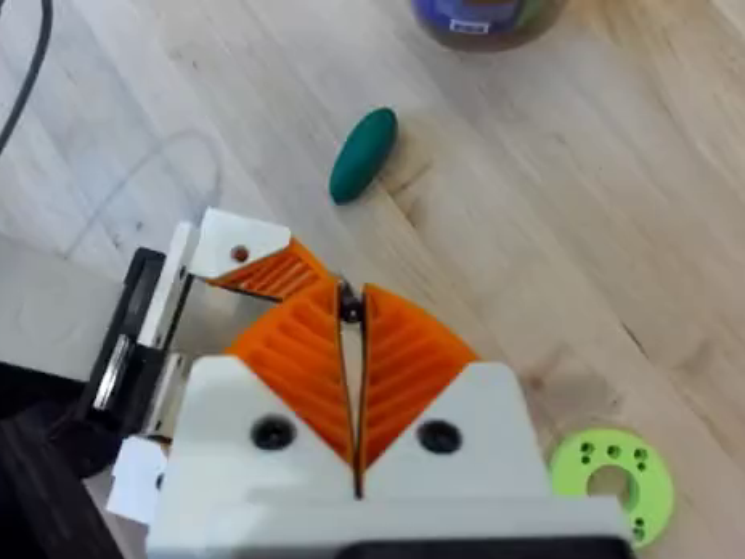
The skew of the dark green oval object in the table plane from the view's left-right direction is 61 degrees.
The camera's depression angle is 81 degrees.
